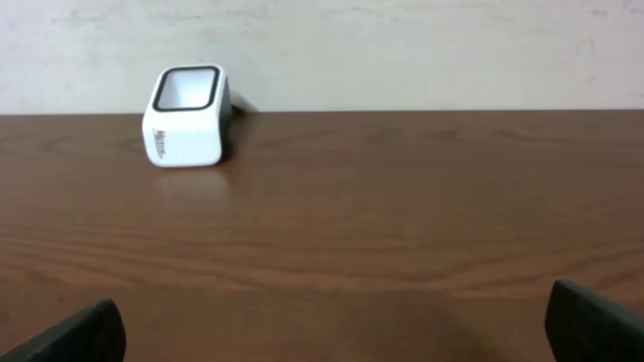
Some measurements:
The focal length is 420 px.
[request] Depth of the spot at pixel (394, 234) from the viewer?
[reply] 14.8 in
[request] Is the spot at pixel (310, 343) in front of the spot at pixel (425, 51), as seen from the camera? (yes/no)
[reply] yes
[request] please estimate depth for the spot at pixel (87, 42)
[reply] 23.5 in
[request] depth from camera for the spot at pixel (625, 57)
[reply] 20.7 in
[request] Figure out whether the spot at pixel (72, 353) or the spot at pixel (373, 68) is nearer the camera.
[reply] the spot at pixel (72, 353)
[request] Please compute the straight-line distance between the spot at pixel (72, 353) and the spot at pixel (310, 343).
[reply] 8.9 in
